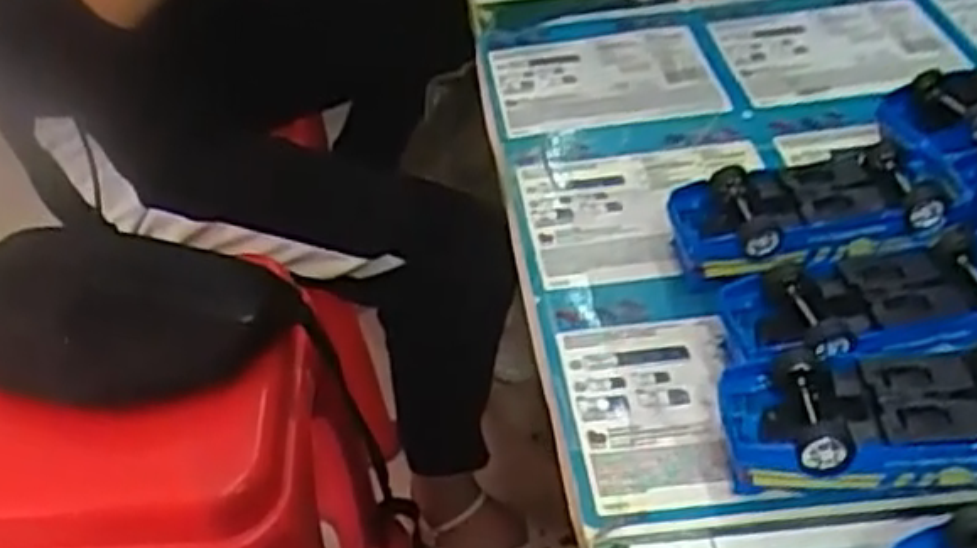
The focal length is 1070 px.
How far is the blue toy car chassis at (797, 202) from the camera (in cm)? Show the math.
Opposite edges: (674, 252), (953, 187)
Actual span ≈ 14.1 cm
Apparent span = sqrt((953 - 674)^2 + (252 - 187)^2) = 286 px
Depth = focal length * actual span / apparent span = 1070 * 14.1 / 286 = 52.8 cm
